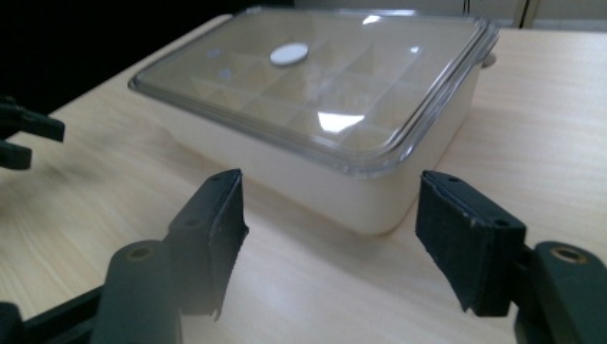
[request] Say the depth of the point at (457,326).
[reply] 175mm
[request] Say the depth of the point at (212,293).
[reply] 72mm
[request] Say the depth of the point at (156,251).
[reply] 64mm
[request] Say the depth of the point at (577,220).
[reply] 204mm
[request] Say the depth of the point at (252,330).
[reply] 196mm
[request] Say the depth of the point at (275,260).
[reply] 228mm
